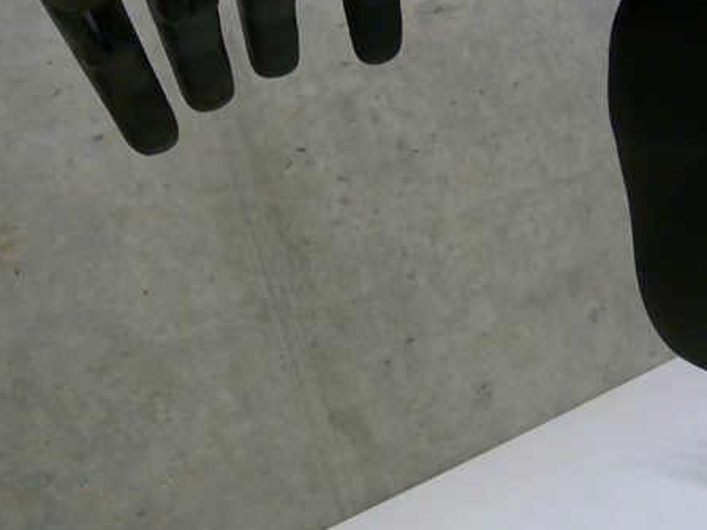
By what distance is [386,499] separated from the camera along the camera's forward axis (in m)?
0.74

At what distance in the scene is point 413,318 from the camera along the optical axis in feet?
2.51

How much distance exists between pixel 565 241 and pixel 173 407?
54.8 centimetres

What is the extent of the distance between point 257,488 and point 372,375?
7.11 inches

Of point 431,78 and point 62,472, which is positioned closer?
point 62,472

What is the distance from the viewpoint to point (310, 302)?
726mm

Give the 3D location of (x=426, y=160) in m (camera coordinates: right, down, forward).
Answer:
(0.093, -0.133, 0.788)

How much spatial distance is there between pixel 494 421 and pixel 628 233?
0.34m

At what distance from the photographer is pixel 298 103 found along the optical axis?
74.0 centimetres

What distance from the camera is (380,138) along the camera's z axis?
2.529 ft

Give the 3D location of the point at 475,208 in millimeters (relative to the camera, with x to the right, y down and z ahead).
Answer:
(160, -74, 806)

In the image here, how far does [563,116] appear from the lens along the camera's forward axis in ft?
2.83

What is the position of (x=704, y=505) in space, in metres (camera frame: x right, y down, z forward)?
(0.289, 0.198, 0.493)

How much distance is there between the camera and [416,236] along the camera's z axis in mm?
776

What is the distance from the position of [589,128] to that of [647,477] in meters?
0.50

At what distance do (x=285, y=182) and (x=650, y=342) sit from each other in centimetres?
57.3

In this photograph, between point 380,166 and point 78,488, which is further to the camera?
point 380,166

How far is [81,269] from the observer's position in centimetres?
65.1

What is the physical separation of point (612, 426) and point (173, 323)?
1.702 feet

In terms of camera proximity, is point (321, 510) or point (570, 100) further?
point (570, 100)

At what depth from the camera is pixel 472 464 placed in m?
0.76
